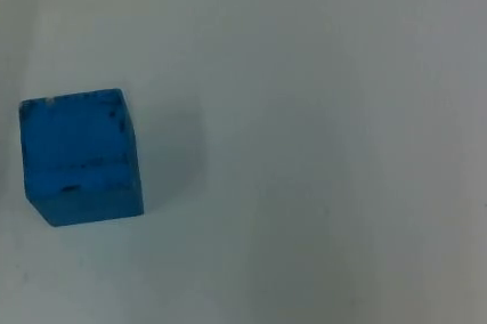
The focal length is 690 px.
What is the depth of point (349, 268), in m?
0.355
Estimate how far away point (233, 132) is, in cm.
37.6
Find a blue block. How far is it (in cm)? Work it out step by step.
Pixel: (78, 137)
Endpoints: (71, 95), (87, 222)
Apparent size = √((87 − 71)² + (222 − 95)²) = 128 px
True size ≈ 6.5 cm
Depth = focal length × true size / apparent size = 690 × 6.5 / 128 = 35.0 cm
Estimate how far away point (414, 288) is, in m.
0.351
